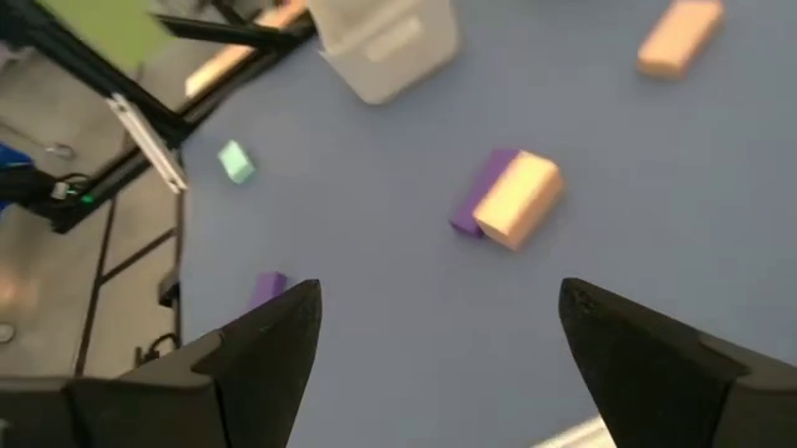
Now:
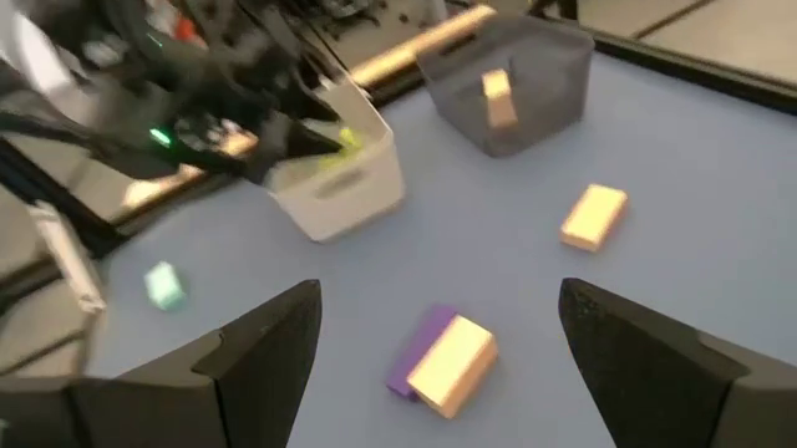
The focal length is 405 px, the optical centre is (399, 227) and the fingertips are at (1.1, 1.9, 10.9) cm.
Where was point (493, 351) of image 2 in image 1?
[559, 186]
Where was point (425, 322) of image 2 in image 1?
[487, 165]
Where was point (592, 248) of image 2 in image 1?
[674, 72]
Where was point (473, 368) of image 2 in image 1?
[539, 201]
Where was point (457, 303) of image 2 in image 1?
[520, 145]
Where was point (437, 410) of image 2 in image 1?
[502, 241]
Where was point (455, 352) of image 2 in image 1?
[519, 186]
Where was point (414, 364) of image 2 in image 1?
[477, 200]
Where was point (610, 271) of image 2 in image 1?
[695, 95]
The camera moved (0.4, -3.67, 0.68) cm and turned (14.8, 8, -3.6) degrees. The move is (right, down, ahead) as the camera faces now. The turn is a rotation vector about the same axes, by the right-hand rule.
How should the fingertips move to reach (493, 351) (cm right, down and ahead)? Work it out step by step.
Same point in image 1: (559, 186)
Lens distortion: small
With the camera's turn undone = (559, 186) rotated by (-14.8, -8, 3.6) degrees = (497, 299)
Parallax in y = 299 - 351 = -52 px
Pixels from centre = 299 - 227 = 72 px
Depth = (focal length * move down - pixels from centre * move ahead) / parallax = (405 * (-3.67) - 72 * 0.68) / (-52) = (-1486.35 - 48.96) / (-52) = -1535.31 / (-52) = 29.5 cm
Right of the camera = (x - centre x) * depth / focal length = (493 - 399) * 29.5 / 405 = 6.8 cm
Down from the camera = (y - centre y) * depth / focal length = (351 - 227) * 29.5 / 405 = 9.0 cm
From the fingertips = (right, down, depth) - fingertips = (6.8, 9.0, 29.5) - (1.1, 1.9, 10.9) = (5.7, 7.1, 18.6) cm
Would the fingertips close on that exact spot? no
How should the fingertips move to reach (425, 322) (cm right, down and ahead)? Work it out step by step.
Same point in image 1: (487, 165)
Lens distortion: small
With the camera's turn undone = (487, 165) rotated by (-14.8, -8, 3.6) degrees = (429, 274)
Parallax in y = 274 - 322 = -48 px
Pixels from centre = 274 - 227 = 47 px
Depth = (focal length * move down - pixels from centre * move ahead) / parallax = (405 * (-3.67) - 47 * 0.68) / (-48) = (-1486.35 - 31.96) / (-48) = -1518.31 / (-48) = 31.6 cm
Right of the camera = (x - centre x) * depth / focal length = (425 - 399) * 31.6 / 405 = 2.0 cm
Down from the camera = (y - centre y) * depth / focal length = (322 - 227) * 31.6 / 405 = 7.4 cm
From the fingertips = (right, down, depth) - fingertips = (2.0, 7.4, 31.6) - (1.1, 1.9, 10.9) = (0.9, 5.5, 20.7) cm
Would the fingertips close on that exact spot? no
